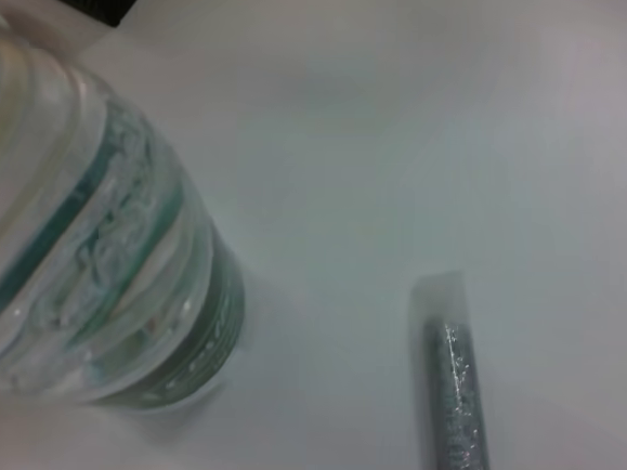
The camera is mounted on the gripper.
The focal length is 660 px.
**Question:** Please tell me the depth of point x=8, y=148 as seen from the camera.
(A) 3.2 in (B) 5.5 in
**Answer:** A

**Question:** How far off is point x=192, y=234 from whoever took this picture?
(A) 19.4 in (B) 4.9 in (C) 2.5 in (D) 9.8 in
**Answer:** B

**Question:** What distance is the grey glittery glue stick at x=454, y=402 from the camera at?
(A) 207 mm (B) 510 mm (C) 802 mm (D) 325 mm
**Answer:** A

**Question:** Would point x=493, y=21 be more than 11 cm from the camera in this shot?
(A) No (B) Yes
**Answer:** B

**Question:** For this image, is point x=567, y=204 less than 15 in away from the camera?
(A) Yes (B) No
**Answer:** A

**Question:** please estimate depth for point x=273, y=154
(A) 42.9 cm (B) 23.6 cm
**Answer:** B

